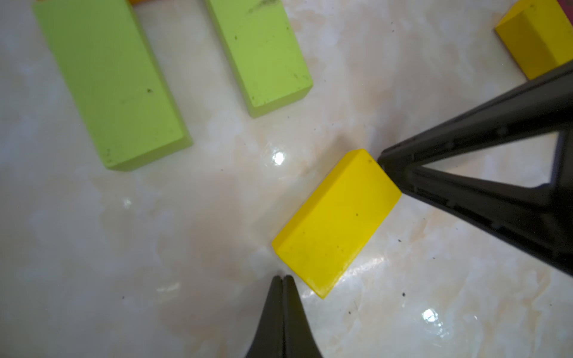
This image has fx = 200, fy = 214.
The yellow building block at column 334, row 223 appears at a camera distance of 9.0 centimeters.
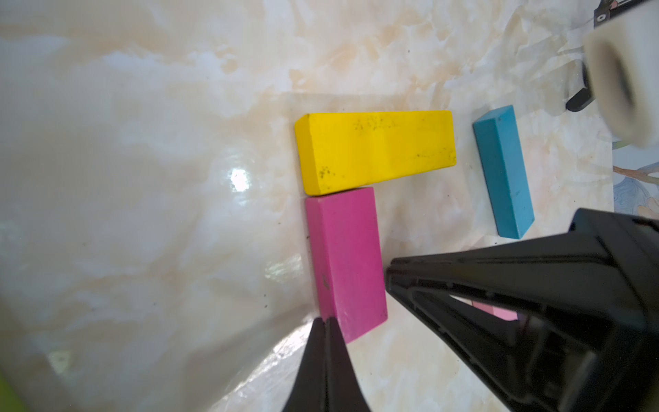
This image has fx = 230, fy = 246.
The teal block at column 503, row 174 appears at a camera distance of 16.2 centimeters.
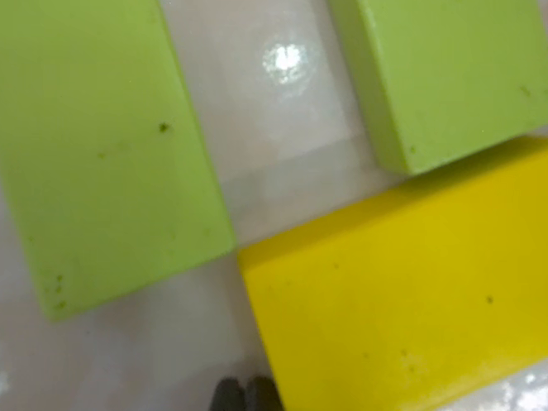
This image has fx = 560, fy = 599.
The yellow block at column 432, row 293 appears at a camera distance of 8.9 centimeters.
